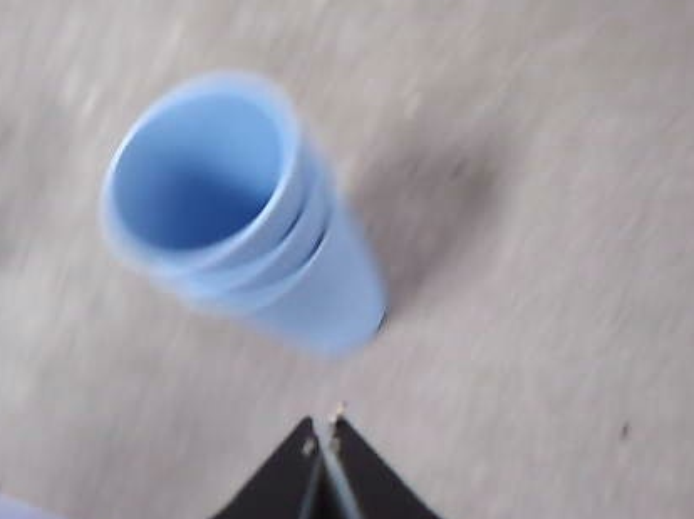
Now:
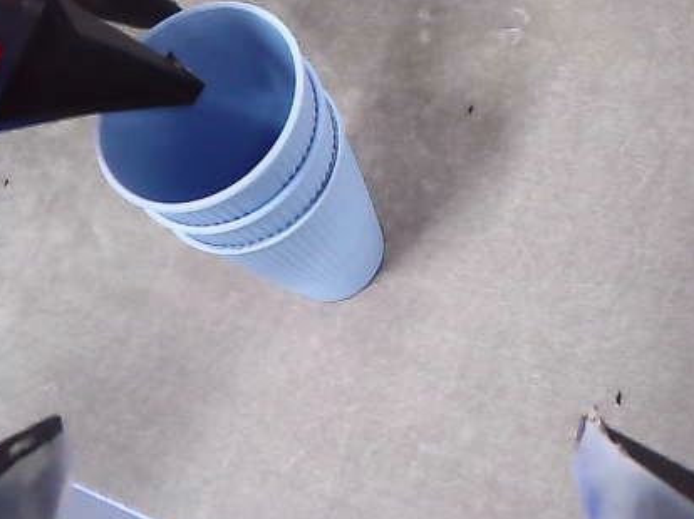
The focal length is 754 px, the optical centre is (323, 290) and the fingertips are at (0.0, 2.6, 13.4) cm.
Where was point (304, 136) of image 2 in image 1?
[299, 192]
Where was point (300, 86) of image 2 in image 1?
[290, 147]
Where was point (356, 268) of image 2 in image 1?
[359, 322]
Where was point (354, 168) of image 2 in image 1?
[351, 225]
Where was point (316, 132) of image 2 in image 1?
[310, 189]
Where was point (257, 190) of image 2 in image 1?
[258, 243]
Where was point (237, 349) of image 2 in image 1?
[249, 406]
